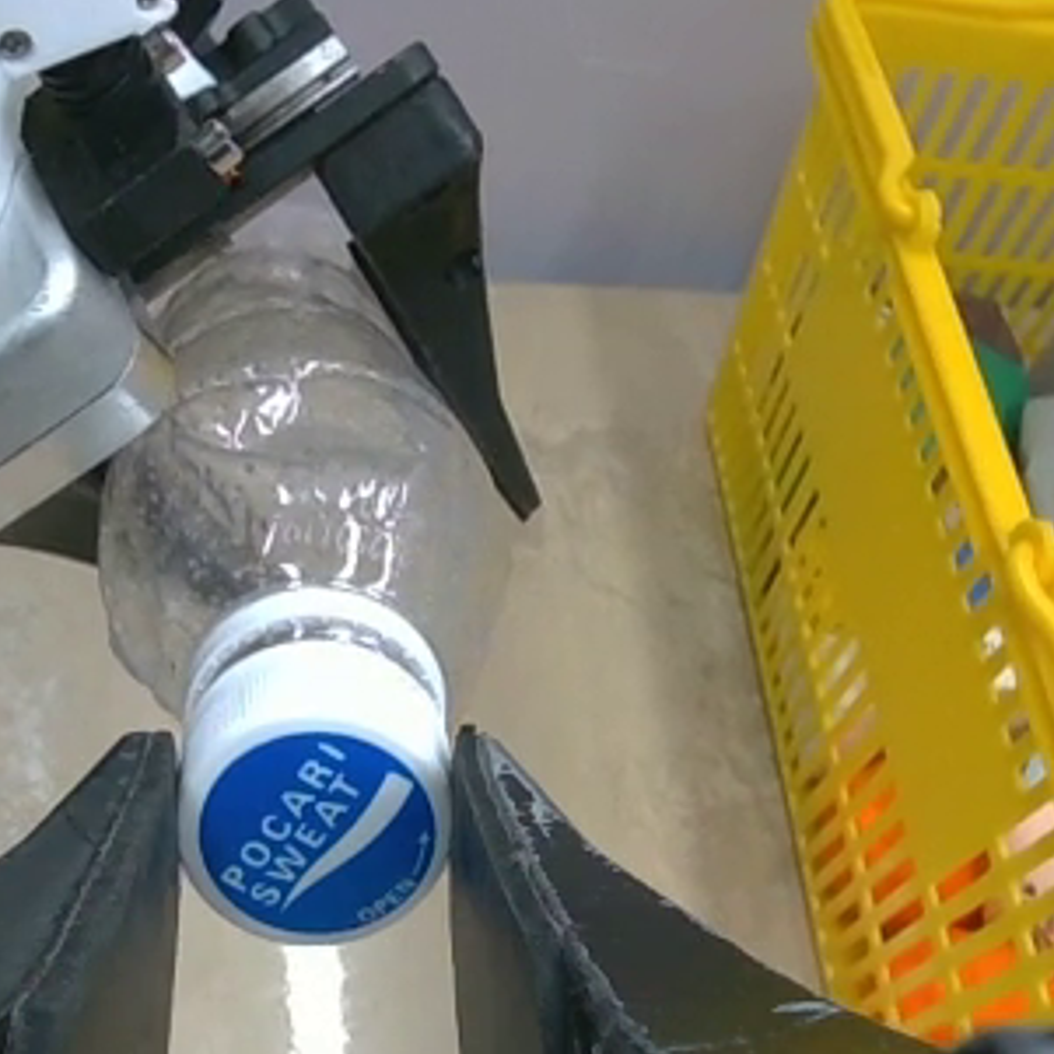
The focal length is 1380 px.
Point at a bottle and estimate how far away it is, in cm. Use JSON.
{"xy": [306, 534], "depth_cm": 17.2}
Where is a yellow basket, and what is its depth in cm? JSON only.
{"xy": [1027, 148], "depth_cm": 61.2}
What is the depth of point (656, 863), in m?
0.598
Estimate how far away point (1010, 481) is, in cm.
42.3
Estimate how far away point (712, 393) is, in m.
0.722
